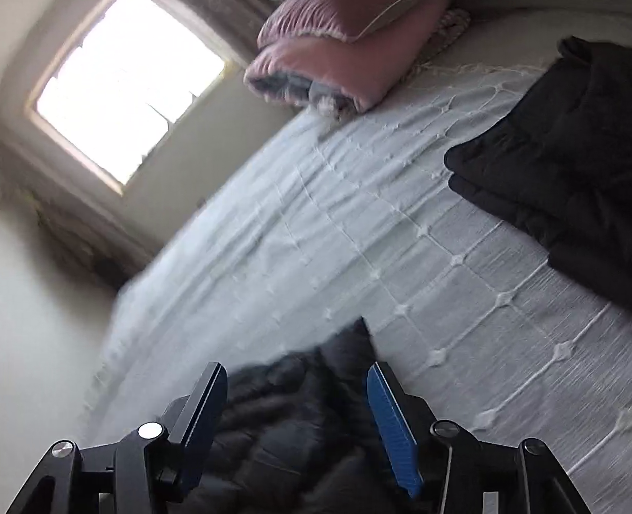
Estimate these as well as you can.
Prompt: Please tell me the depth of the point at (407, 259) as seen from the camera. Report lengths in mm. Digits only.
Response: 336

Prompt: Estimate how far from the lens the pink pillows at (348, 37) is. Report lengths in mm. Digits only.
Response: 586

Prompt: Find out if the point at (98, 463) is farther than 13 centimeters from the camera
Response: No

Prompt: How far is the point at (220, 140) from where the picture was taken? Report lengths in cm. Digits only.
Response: 241.6

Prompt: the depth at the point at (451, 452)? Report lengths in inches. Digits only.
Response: 2.5

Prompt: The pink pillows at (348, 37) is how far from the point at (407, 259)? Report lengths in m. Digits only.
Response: 0.550

